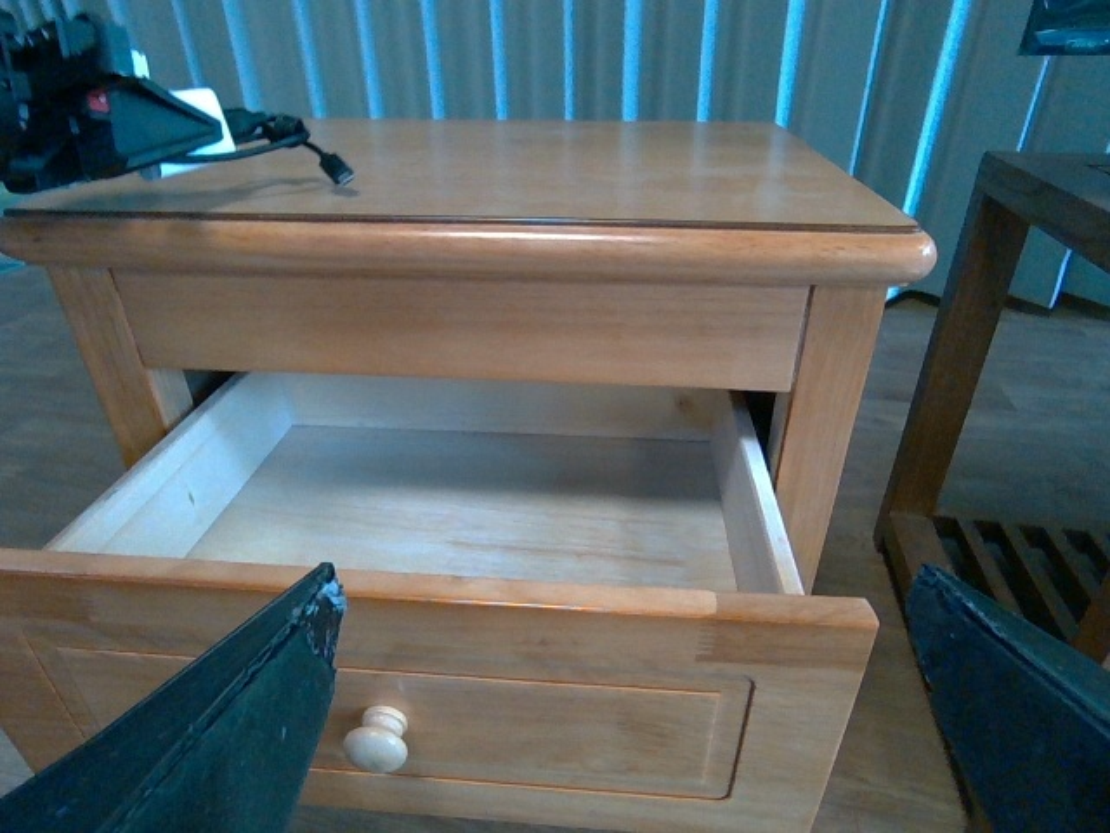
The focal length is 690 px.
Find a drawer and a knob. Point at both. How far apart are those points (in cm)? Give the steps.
Drawer: pixel (599, 642), depth: about 25.0 cm
Knob: pixel (375, 747), depth: about 26.6 cm
Difference in the image plane: about 9.7 cm
Depth difference = 26.6 - 25.0 = 1.6 cm
Straight-line distance = sqrt(difference in the image plane^2 + depth difference^2) = sqrt(9.7^2 + 1.6^2) = 9.8 cm
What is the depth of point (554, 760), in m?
0.289
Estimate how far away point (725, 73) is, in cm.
140.3
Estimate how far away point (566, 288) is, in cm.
34.9
